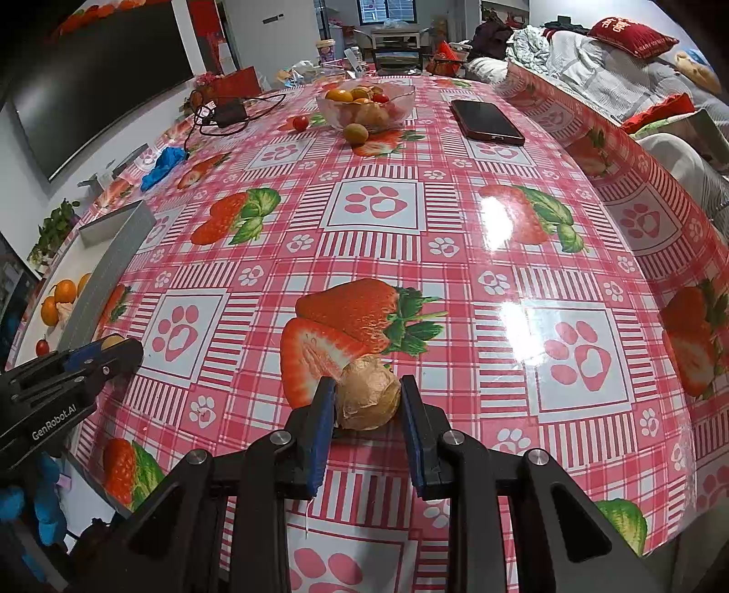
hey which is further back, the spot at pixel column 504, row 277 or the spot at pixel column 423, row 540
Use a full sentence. Of the spot at pixel column 504, row 277 and the spot at pixel column 423, row 540, the one with the larger depth is the spot at pixel column 504, row 277.
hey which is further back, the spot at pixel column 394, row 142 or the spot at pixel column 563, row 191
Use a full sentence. Of the spot at pixel column 394, row 142 and the spot at pixel column 563, row 191, the one with the larger depth is the spot at pixel column 394, row 142.
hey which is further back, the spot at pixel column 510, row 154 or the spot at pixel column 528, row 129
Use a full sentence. Of the spot at pixel column 510, row 154 and the spot at pixel column 528, row 129, the one with the larger depth is the spot at pixel column 528, row 129.
